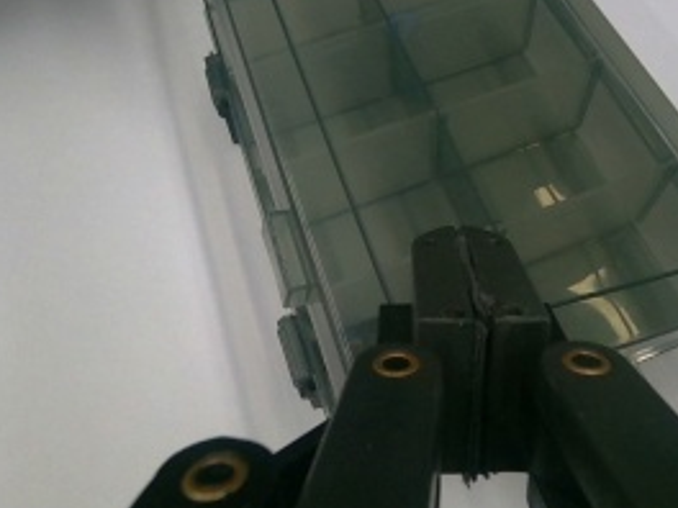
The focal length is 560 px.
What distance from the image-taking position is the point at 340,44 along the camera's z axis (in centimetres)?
21.4

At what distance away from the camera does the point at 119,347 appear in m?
0.22

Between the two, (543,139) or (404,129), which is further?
(543,139)

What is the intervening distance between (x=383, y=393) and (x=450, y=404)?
0.02 metres

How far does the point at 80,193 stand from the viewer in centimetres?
25.0

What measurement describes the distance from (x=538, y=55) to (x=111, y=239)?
200mm

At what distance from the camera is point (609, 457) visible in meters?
0.05

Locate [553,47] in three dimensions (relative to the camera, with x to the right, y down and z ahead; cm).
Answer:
(9.8, -9.4, 24.2)

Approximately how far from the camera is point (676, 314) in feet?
0.61

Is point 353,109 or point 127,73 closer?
point 353,109

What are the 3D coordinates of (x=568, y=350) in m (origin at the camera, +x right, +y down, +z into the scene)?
(0.031, 0.013, 0.071)

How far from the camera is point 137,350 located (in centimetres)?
21.5

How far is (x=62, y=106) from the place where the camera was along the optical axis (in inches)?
10.73

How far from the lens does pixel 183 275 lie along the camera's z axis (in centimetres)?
22.5

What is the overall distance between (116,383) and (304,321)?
0.285 feet

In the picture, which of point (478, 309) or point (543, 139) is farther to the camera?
point (543, 139)

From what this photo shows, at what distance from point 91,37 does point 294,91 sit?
0.418 feet

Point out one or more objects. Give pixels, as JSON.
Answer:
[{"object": "box", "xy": [481, 96]}]
